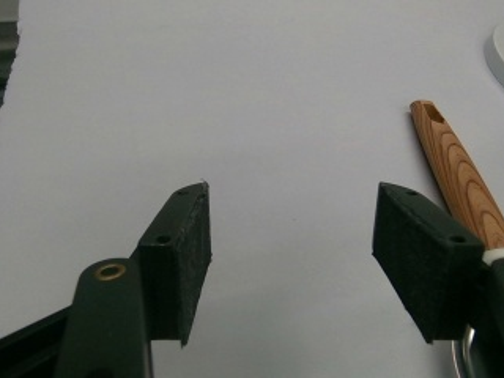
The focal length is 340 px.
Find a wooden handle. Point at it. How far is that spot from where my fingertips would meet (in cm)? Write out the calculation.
Where the fingertips would meet: at (286, 211), depth ≈ 11.4 cm
Wooden handle: at (463, 177), depth ≈ 17.7 cm
Forward = object depth − fingertip depth = 17.7 − 11.4 = 6.3 cm
Right of the fingertips ≈ 9.8 cm
Down from the fingertips ≈ -1.4 cm
Straight-line distance = √(forward² + right² + down²) = √(6.3² + 9.8² + (-1.4)²) = 11.7 cm
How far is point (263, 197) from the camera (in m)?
0.180
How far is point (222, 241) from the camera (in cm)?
16.2
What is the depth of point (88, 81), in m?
0.227
